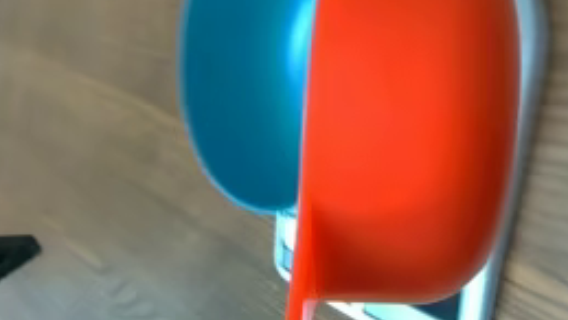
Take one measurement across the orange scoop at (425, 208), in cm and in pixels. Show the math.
True size ≈ 2.7 cm
Opposite edges: (298, 196), (501, 216)
Size in pixels = sqrt((501 - 298)^2 + (216 - 196)^2) = 204 px
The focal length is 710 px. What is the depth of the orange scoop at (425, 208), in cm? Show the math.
Distance = focal length * true size / size in pixels = 710 * 2.7 / 204 = 9.4 cm
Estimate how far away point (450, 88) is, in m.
0.087
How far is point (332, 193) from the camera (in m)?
0.087
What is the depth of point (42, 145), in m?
0.807
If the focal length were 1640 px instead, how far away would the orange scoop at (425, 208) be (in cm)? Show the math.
Distance = focal length * true size / size in pixels = 1640 * 2.7 / 204 = 21.7 cm
